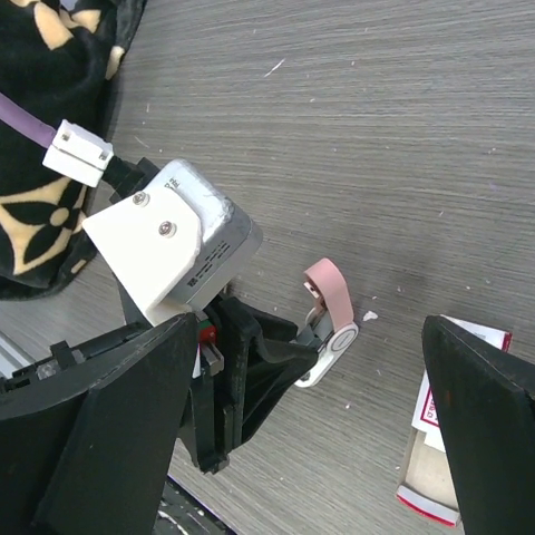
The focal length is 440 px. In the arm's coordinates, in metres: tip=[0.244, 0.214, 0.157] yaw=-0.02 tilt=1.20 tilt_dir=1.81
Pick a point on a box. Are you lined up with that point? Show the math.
Box: pixel (426, 489)
Going straight down, the gripper lands at: (446, 350)
Offset right in the image: about -0.019 m
Offset up in the image: about -0.080 m
Image right, in the arm's axes = (cos(yaw), sin(yaw)) = (cos(-0.02), sin(-0.02)) = (1.000, -0.020)
Image up, in the arm's axes = (-sin(yaw), cos(yaw)) = (0.020, 1.000)
Move = offset right * image right + offset up * image up = -0.019 * (1.000, -0.020) + (-0.080) * (0.020, 1.000) = (-0.021, -0.080) m
New position = tip + move = (0.244, 0.214) + (-0.021, -0.080) = (0.223, 0.134) m
Length of the move = sqrt((-0.021)^2 + (-0.080)^2) = 0.083 m
Lined up (within 0.02 m)? 0.083 >= 0.02, so no
